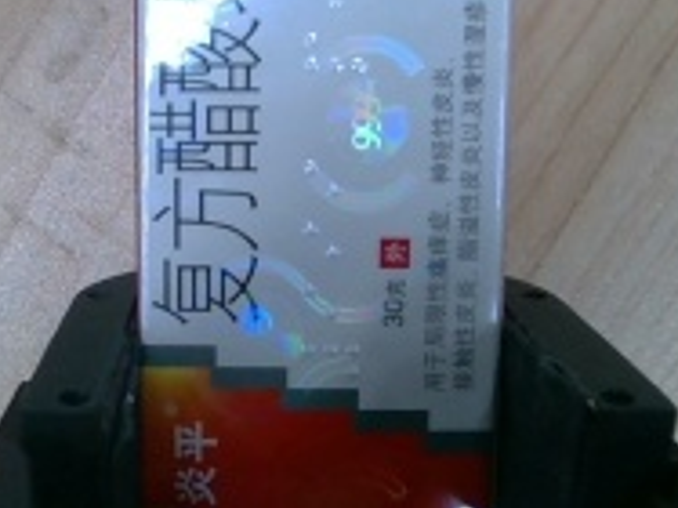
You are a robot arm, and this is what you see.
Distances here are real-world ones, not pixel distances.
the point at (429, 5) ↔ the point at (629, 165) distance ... 0.048 meters
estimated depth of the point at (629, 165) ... 0.112 meters
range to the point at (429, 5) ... 0.077 meters
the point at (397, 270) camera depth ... 0.078 meters
